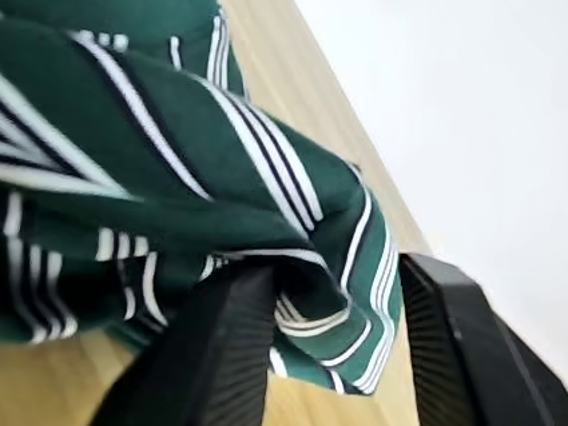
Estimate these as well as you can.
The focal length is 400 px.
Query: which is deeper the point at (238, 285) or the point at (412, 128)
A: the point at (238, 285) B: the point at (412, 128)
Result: B
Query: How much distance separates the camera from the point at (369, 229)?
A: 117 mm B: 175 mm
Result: A
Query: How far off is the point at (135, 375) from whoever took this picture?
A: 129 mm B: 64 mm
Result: B
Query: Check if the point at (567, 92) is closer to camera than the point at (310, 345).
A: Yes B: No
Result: B
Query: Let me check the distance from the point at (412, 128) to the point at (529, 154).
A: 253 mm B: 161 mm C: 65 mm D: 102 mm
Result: B
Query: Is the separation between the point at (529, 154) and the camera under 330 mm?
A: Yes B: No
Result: B
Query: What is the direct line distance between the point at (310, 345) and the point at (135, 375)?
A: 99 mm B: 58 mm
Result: B
